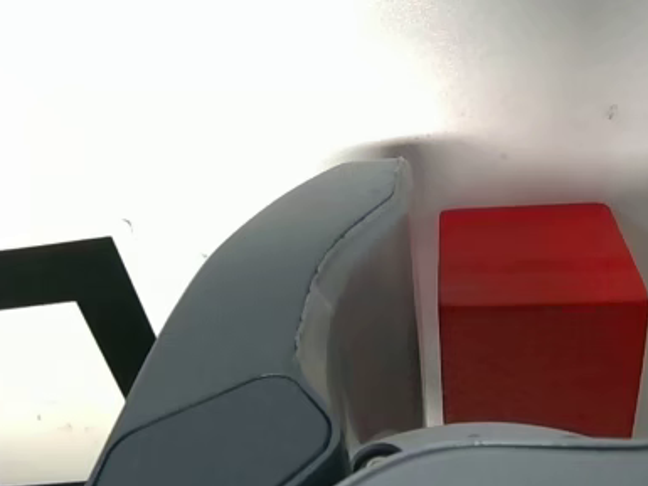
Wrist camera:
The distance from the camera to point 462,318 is 12.2 cm.
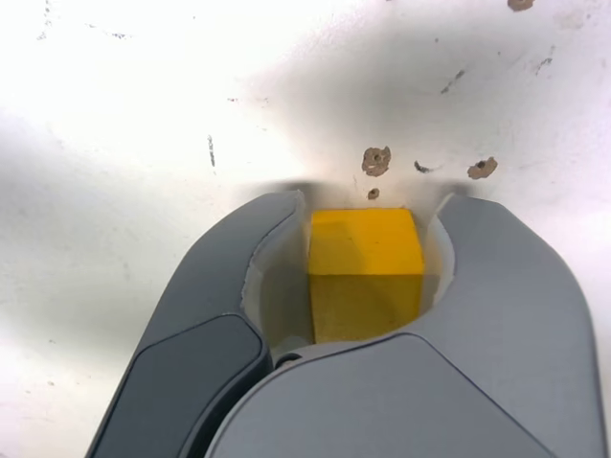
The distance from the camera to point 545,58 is 11.6 cm.
